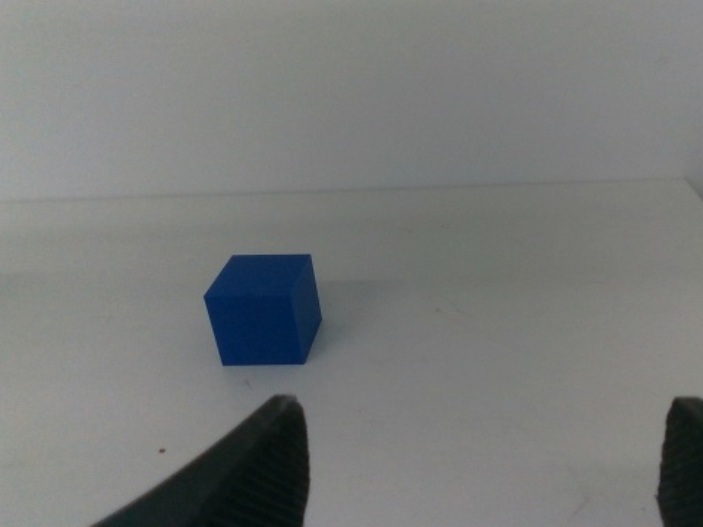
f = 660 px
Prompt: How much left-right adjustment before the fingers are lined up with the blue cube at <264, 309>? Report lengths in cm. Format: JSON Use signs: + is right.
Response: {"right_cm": -11.8}

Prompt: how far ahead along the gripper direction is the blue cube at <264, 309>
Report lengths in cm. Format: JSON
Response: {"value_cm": 25.6}

